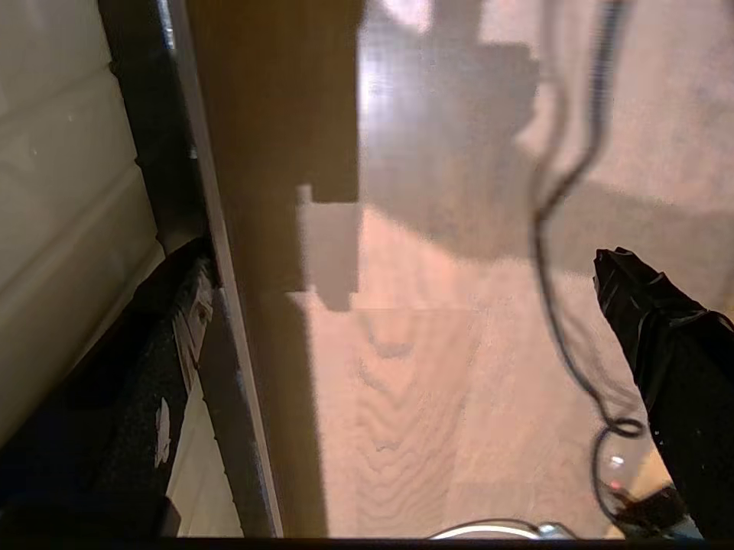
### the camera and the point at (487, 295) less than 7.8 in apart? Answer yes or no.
no

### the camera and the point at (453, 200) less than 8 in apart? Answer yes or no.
no

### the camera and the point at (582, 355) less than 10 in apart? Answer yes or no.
no

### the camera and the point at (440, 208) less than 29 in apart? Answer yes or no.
yes

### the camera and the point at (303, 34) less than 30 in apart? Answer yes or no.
yes

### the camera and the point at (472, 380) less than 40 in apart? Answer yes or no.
yes

